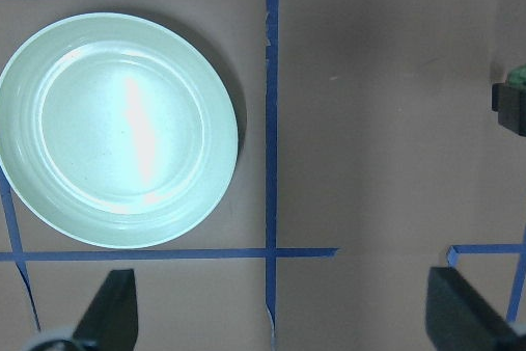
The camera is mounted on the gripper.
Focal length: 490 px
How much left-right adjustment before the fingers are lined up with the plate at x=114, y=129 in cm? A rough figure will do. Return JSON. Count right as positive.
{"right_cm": -13}
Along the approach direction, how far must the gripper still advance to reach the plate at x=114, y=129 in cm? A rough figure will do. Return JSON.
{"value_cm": 25}
